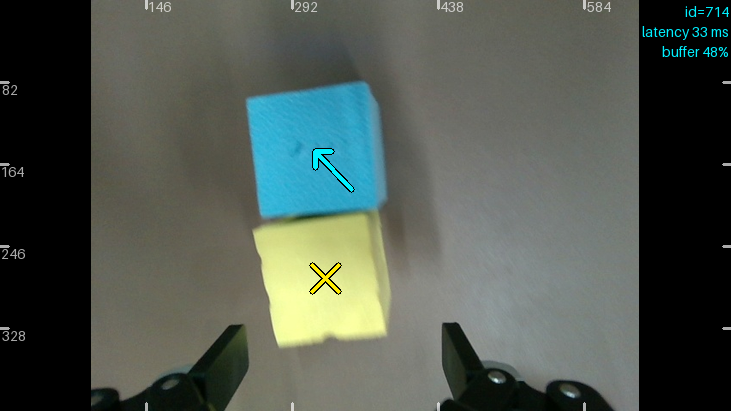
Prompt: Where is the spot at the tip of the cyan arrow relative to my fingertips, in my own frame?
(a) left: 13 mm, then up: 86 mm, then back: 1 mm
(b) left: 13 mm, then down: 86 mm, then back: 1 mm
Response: a

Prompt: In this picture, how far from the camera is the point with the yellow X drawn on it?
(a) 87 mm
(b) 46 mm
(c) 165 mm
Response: c

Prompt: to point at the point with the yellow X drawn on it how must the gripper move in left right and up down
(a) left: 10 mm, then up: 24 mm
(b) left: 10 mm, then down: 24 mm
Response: a

